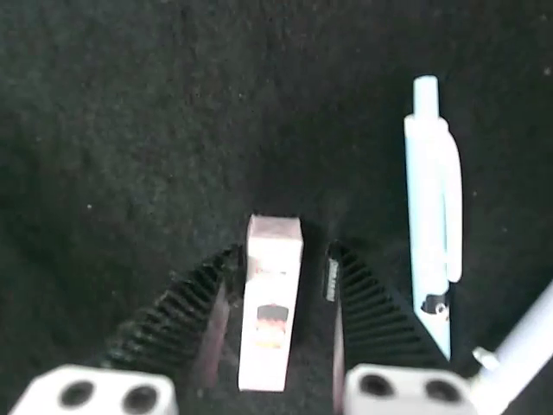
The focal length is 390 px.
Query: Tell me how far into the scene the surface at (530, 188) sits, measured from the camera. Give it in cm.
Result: approximately 12.1 centimeters
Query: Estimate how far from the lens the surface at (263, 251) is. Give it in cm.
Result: approximately 11.8 centimeters
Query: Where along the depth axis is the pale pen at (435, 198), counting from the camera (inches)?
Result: approximately 4.5 inches
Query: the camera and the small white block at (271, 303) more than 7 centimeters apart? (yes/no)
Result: yes
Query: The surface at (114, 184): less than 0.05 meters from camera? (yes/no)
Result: no
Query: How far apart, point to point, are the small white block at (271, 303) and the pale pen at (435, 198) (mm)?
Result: approximately 59 millimeters
